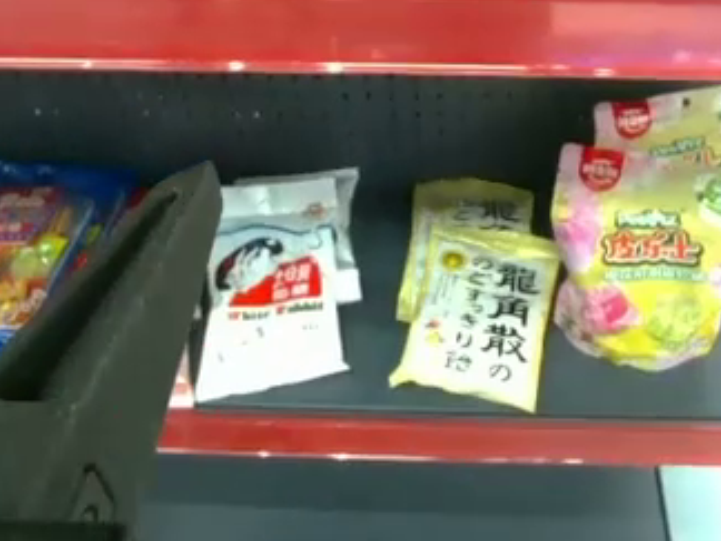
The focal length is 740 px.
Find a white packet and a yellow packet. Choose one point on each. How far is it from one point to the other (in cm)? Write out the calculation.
White packet: at (272, 346), depth ≈ 67.5 cm
Yellow packet: at (490, 277), depth ≈ 72.4 cm
Difference across the image ≈ 21.2 cm
Depth difference = 72.4 − 67.5 = 4.9 cm
Total distance = √(difference across the image² + depth difference²) = √(21.2² + 4.9²) = 21.8 cm
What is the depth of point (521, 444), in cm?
66.1
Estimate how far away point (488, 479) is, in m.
1.015
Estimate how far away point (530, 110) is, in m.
0.789
